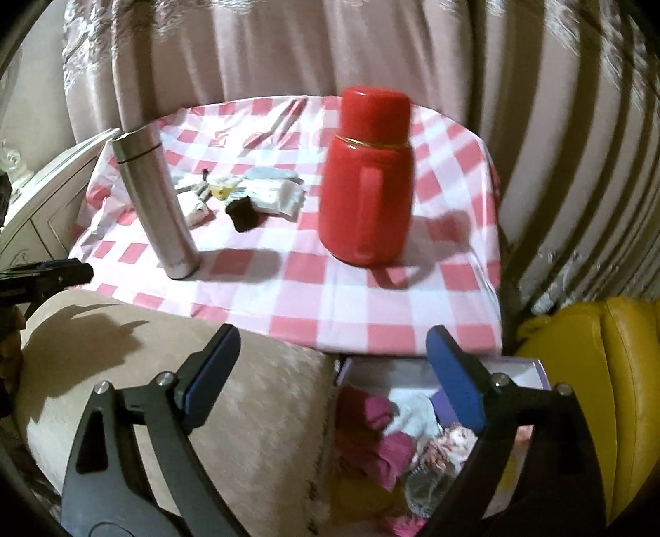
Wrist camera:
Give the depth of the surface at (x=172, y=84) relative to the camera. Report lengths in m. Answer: about 0.523 m
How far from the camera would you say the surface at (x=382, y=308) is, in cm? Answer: about 29.9 cm
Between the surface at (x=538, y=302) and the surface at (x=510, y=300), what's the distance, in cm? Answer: about 15.6 cm
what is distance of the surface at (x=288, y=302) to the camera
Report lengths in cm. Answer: about 30.3 cm
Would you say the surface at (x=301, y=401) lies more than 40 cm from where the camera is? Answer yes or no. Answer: no
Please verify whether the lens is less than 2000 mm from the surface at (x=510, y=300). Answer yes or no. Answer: yes
